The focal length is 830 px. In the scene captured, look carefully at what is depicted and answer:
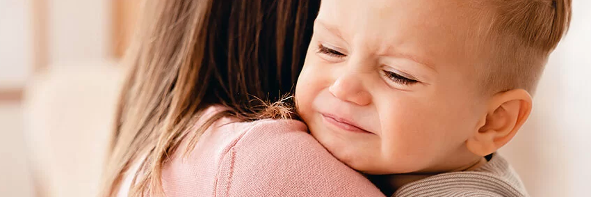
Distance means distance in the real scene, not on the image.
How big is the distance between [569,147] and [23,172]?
188 centimetres

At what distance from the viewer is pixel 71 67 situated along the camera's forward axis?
2290 millimetres

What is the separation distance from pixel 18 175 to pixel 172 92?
2.12 meters

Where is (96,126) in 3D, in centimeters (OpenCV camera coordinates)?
(-53, 8, 219)

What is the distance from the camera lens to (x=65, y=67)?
2261mm

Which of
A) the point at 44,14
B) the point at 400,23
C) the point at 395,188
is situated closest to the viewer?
the point at 400,23

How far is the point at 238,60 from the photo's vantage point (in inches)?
32.1

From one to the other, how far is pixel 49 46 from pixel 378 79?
2155 millimetres

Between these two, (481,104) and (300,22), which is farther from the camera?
(300,22)

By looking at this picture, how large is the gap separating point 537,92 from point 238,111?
93 cm

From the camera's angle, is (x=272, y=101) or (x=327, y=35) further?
(x=272, y=101)

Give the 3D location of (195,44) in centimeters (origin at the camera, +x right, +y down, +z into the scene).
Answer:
(-10, -5, 81)

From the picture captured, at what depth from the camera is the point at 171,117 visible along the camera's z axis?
0.76m

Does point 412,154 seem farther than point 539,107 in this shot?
No

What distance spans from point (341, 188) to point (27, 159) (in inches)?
90.2

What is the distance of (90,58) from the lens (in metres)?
2.70

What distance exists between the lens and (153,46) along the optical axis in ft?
2.82

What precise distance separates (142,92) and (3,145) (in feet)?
6.68

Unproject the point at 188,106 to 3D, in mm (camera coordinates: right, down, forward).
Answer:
(-102, 7, 776)

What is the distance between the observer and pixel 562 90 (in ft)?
4.88

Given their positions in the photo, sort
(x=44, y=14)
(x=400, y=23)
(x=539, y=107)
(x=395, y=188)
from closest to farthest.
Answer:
(x=400, y=23) < (x=395, y=188) < (x=539, y=107) < (x=44, y=14)

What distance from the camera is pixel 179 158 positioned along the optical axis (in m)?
0.70

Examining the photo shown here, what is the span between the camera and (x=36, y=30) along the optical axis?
256 centimetres
